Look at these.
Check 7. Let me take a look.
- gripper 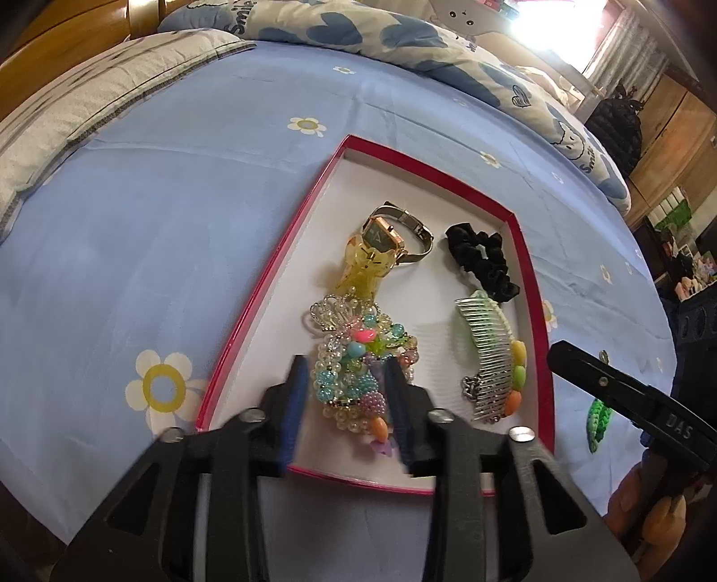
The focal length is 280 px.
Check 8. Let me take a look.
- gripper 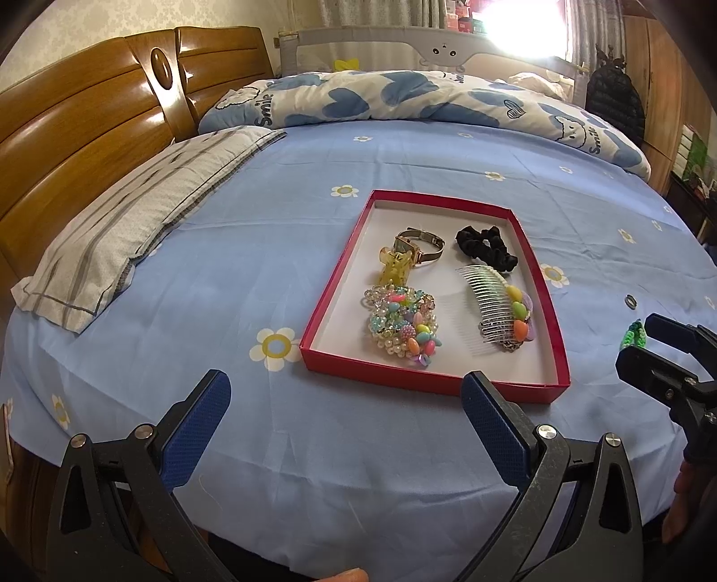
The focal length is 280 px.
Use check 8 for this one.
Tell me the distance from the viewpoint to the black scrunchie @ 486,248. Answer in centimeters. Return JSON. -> {"result_cm": 27.9}
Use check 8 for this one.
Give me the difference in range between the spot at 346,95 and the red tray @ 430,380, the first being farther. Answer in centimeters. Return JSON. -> {"result_cm": 55.3}
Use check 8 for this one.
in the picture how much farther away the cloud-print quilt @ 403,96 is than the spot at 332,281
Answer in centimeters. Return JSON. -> {"result_cm": 48.1}
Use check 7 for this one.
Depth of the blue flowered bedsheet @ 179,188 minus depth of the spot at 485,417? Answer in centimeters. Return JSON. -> {"result_cm": 2.9}
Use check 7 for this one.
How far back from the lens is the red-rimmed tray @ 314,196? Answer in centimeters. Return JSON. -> {"result_cm": 19.8}
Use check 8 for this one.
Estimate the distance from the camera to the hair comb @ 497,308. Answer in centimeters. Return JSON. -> {"result_cm": 22.3}
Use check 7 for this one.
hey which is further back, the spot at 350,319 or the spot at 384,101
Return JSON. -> {"result": "spot at 384,101"}
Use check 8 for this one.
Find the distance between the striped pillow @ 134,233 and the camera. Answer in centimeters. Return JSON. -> {"result_cm": 34.1}
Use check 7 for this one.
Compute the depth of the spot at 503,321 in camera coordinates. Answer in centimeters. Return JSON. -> {"result_cm": 17.2}
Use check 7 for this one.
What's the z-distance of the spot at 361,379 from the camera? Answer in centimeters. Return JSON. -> {"result_cm": 13.6}
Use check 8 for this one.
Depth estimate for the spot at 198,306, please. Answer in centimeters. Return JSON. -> {"result_cm": 27.0}
